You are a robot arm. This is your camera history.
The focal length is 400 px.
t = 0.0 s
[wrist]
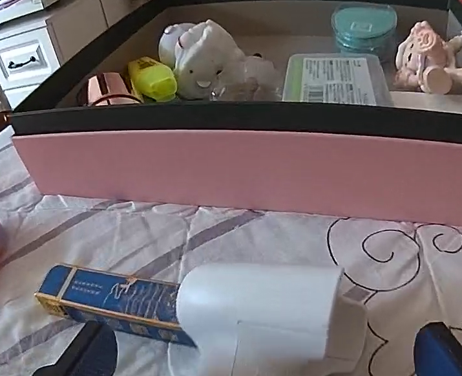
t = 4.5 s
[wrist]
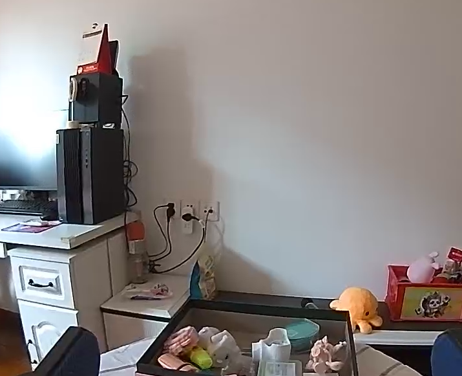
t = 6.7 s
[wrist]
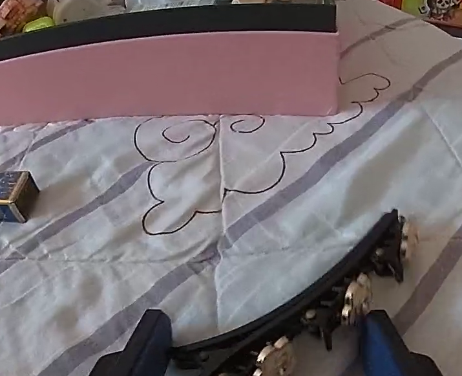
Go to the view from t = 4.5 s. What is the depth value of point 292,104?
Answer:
1613 mm
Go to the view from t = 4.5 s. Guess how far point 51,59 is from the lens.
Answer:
1847 mm
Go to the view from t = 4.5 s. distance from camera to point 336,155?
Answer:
1588 mm
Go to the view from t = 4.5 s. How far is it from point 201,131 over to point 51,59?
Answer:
926 mm
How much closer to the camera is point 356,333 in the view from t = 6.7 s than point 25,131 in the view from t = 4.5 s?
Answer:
1610 mm
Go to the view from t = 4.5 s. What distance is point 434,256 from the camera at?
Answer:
1390 mm
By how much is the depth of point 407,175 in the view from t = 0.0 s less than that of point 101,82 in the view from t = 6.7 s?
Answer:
43 mm
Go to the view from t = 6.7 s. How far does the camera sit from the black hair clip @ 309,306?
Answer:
112 mm
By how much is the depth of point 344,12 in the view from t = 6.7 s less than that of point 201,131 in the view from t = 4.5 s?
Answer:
1399 mm
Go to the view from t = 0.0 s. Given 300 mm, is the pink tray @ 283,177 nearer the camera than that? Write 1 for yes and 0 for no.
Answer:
1
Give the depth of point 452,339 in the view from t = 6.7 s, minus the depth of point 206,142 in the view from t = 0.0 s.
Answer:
-73 mm
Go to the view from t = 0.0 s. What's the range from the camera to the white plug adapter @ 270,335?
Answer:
101 mm
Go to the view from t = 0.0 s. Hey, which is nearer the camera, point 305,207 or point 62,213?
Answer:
point 305,207
